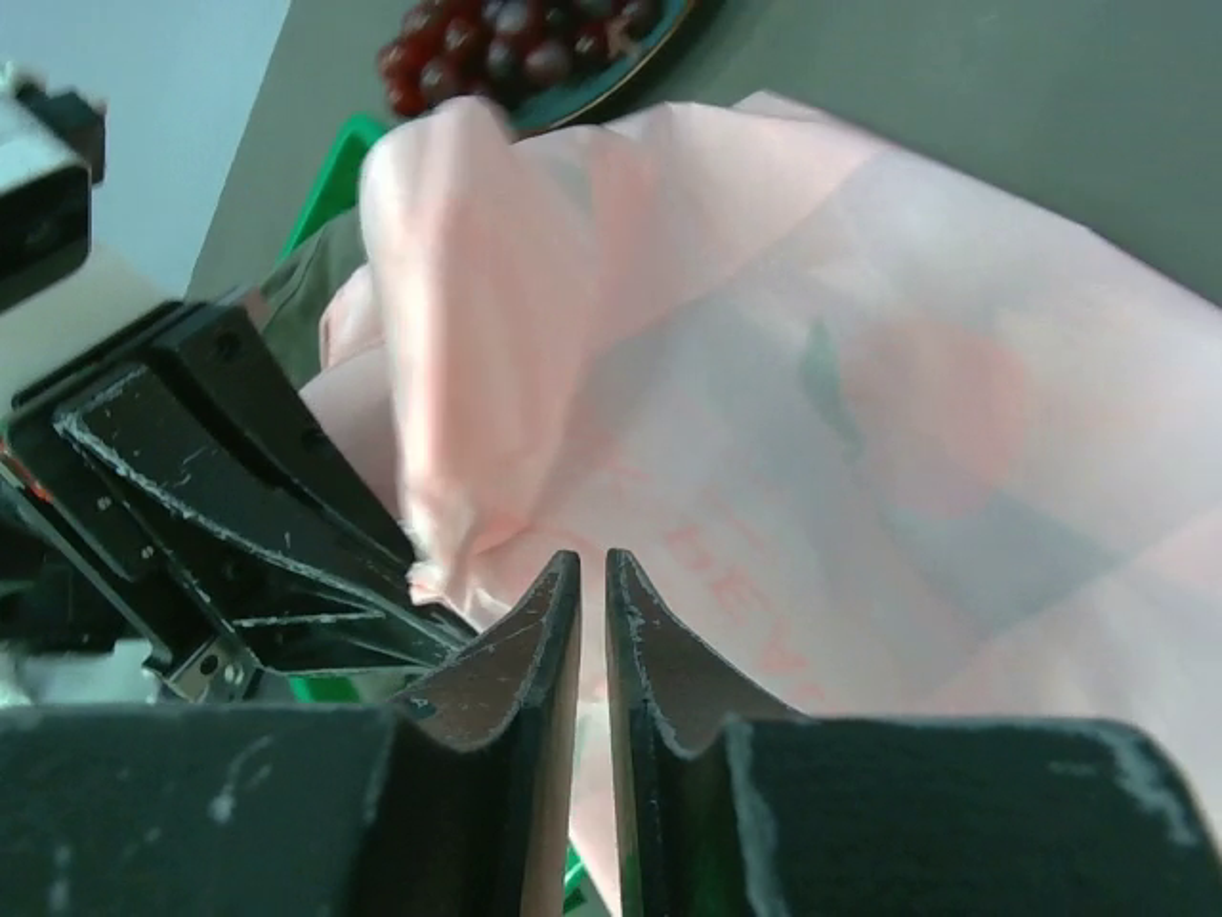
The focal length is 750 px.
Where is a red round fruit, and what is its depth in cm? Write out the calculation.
Location: (548, 62)
Opposite edges: (528, 74), (569, 53)
Size in the image = sqrt((569 - 528)^2 + (74 - 53)^2) = 46 px
Real size: about 2.1 cm
Depth = focal length * real size / size in the image = 750 * 2.1 / 46 = 34.2 cm
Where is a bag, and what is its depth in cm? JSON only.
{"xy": [884, 415], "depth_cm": 27.0}
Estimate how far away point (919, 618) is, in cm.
25.5
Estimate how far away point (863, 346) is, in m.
0.276
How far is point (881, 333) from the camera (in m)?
0.274
